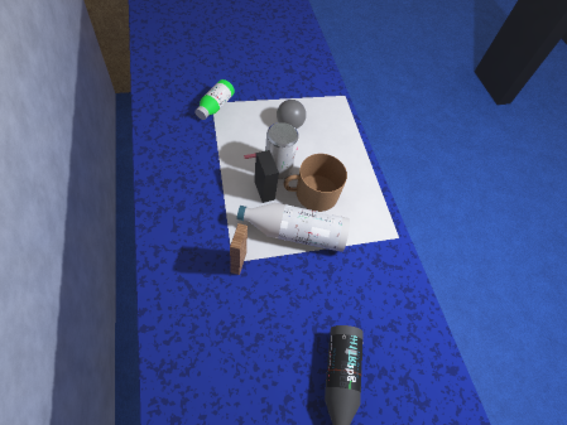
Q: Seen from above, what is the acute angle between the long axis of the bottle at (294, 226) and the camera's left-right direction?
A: 11 degrees
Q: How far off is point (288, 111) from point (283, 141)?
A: 153 mm
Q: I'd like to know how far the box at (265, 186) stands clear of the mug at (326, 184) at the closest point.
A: 19 mm
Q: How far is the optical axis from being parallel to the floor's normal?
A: 30 degrees
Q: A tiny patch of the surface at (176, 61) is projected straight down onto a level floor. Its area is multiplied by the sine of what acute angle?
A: 90 degrees
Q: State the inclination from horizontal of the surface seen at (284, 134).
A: 0 degrees
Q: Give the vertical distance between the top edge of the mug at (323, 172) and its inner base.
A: 77 mm
